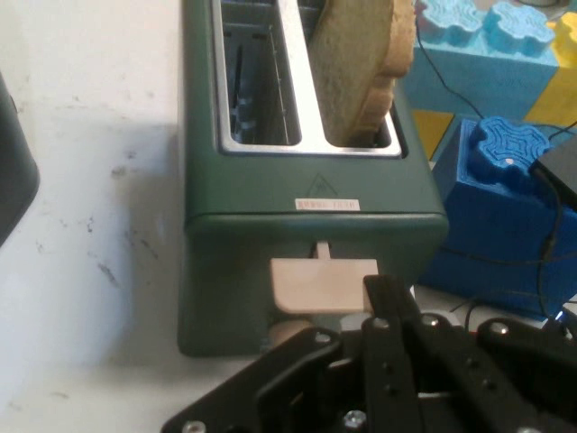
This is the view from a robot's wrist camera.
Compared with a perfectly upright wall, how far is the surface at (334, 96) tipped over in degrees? 12
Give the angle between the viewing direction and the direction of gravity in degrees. 37
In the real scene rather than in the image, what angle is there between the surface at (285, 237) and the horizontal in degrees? 78
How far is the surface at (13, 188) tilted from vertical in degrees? 3
